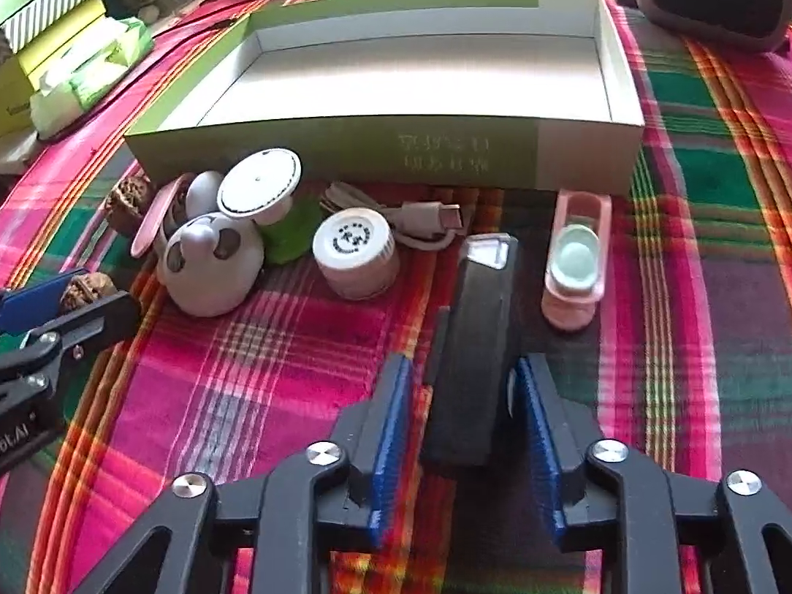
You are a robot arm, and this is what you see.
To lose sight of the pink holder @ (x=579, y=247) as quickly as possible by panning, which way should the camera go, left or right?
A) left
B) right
A)
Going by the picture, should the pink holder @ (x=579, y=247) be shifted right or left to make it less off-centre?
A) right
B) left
B)
